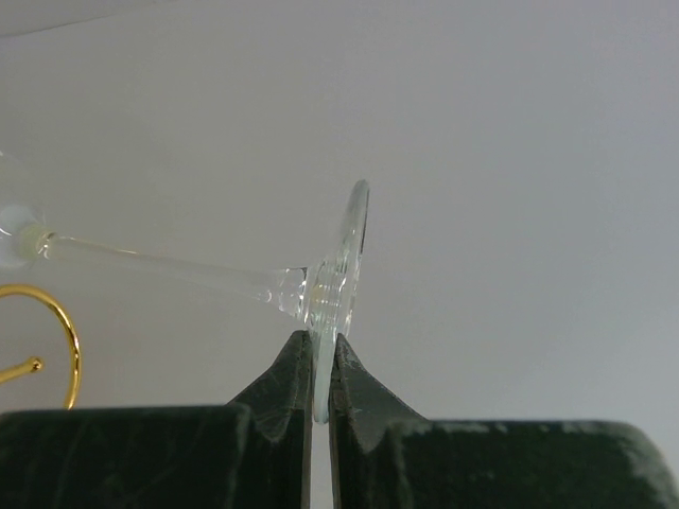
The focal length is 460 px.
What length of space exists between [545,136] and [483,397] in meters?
0.176

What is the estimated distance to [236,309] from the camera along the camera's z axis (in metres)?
0.317

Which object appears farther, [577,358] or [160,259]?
[160,259]

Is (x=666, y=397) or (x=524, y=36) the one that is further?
(x=524, y=36)

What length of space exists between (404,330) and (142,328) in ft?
0.611

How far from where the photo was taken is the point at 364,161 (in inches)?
12.86

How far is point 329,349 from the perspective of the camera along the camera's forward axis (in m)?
0.121

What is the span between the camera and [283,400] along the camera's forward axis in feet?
0.278

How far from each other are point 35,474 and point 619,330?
12.49 inches

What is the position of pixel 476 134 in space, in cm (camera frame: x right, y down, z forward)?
(9.4, -8.2, 31.9)

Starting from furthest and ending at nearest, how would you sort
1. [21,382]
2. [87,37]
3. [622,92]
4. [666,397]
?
[87,37] → [21,382] → [622,92] → [666,397]

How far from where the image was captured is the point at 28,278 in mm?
351

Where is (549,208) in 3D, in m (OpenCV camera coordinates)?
(0.136, -0.030, 0.302)

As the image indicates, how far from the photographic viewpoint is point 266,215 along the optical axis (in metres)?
0.330

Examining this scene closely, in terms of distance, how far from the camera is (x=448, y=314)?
29.3 cm

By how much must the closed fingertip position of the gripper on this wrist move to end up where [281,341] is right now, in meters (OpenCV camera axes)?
(-0.033, 0.030, 0.158)

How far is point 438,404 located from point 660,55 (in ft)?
0.890

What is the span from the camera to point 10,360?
0.342 meters

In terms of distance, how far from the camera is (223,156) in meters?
0.348

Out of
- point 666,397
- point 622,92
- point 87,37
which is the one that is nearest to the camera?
point 666,397

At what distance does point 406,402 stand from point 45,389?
0.869ft

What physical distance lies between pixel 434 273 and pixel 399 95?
0.132 m

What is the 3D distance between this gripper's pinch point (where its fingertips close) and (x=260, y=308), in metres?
0.174

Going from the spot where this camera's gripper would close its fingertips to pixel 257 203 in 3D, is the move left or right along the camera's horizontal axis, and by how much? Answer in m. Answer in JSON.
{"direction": "left", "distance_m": 0.054}

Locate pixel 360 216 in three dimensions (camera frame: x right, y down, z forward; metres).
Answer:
(0.014, -0.026, 0.317)

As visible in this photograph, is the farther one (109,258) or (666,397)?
(109,258)

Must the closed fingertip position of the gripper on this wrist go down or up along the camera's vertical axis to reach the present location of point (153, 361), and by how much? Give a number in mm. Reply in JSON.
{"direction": "down", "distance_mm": 47}
